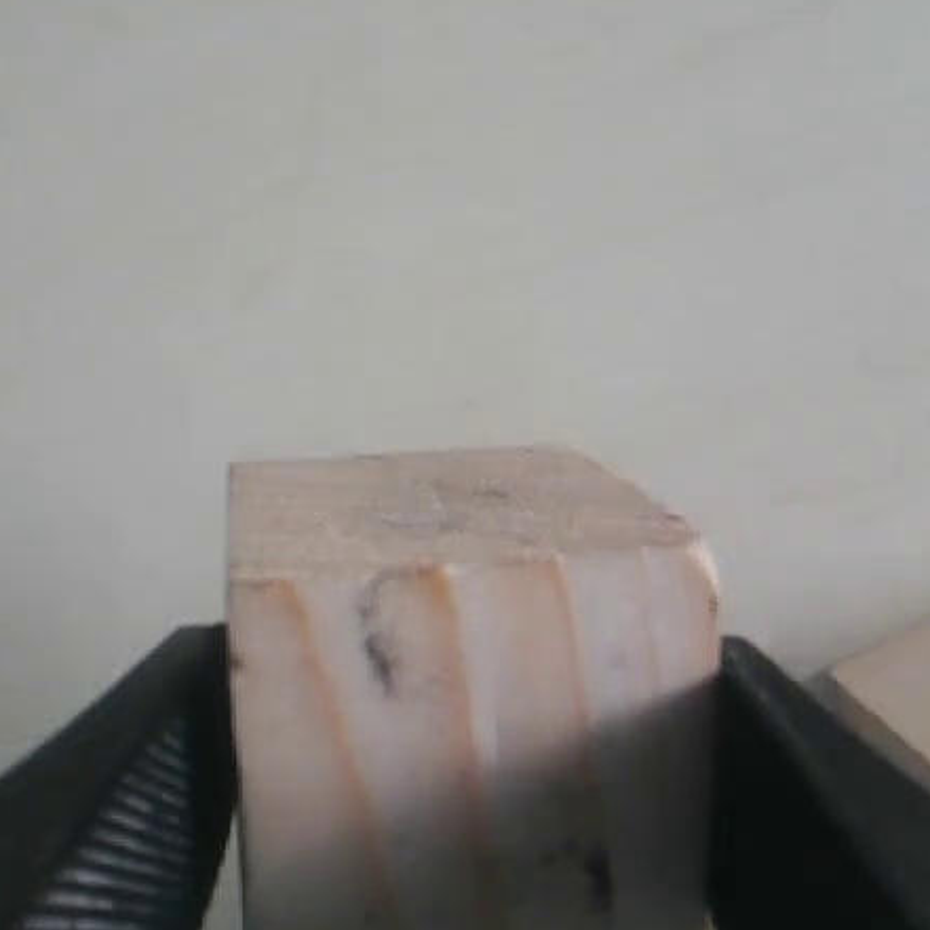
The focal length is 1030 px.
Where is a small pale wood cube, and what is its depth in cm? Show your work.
Pixel: (477, 637)
Edge pixels: (237, 717), (705, 717)
Size in the image = 705 - 237 = 468 px
True size ≈ 4.5 cm
Distance from the camera = focal length × true size / size in the image = 1030 × 4.5 / 468 = 9.9 cm
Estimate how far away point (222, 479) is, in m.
0.22
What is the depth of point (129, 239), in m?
0.21
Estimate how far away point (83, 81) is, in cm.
20.5
